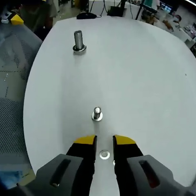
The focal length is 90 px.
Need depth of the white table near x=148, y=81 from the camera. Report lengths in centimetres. 20
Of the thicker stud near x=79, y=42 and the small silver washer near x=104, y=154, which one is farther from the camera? thicker stud
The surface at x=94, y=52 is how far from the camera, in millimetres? 225
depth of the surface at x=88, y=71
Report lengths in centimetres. 20
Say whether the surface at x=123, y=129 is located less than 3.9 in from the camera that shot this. no
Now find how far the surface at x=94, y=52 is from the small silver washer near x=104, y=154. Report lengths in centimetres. 26
